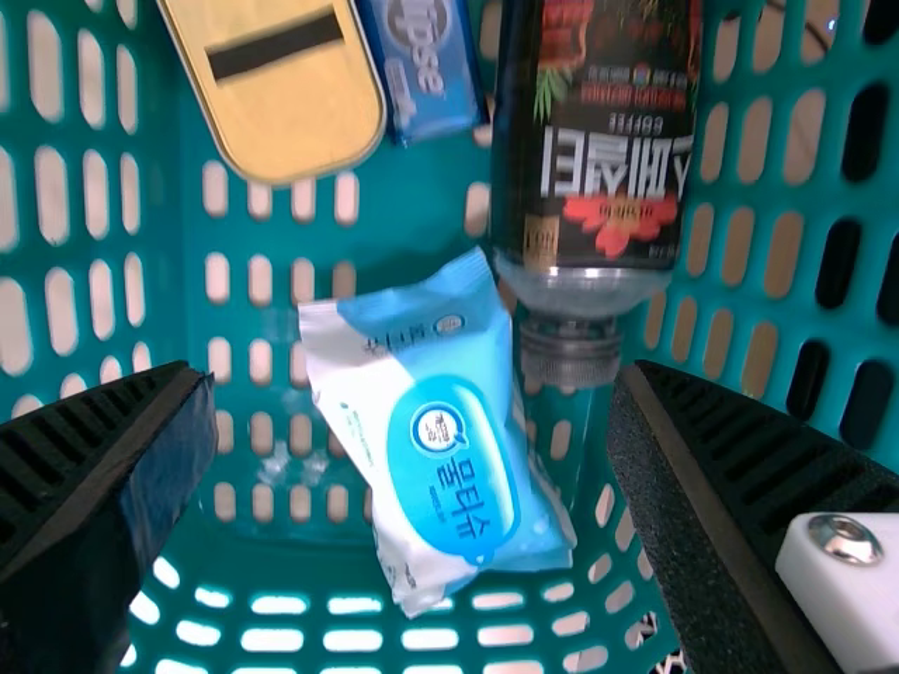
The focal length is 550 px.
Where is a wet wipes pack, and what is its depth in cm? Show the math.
Location: (458, 485)
Edges: (389, 289), (478, 572)
Apparent size = √((478 − 389)² + (572 − 289)²) = 297 px
Actual size ≈ 12.1 cm
Distance = focal length × actual size ÷ apparent size = 550 × 12.1 ÷ 297 = 22.4 cm
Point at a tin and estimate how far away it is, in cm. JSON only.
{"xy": [304, 120], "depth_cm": 17.5}
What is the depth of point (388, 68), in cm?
19.8
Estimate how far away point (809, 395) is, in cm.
15.4
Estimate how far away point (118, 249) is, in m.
0.186
